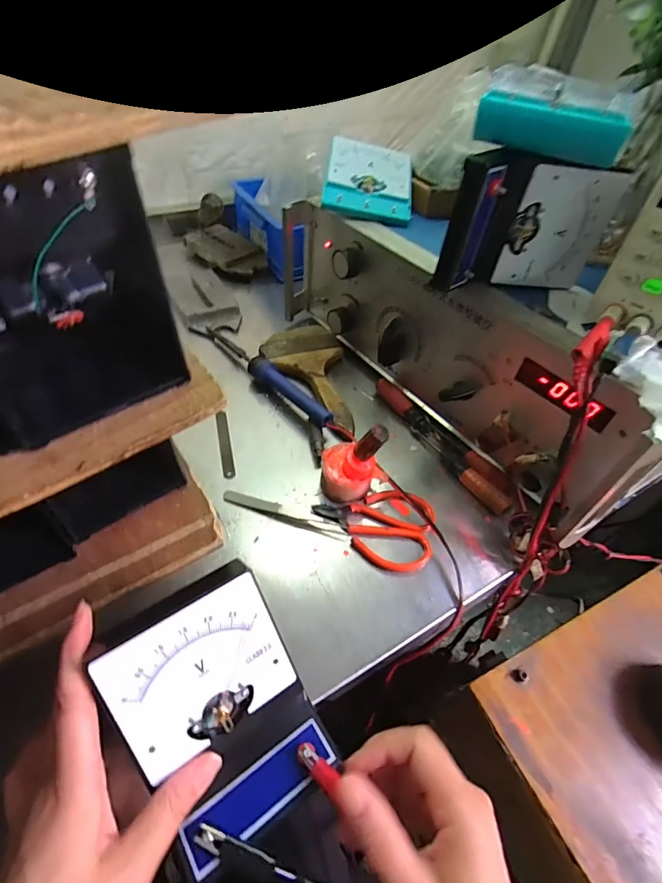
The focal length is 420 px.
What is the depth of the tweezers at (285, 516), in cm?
38.3
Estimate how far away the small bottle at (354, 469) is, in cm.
37.6
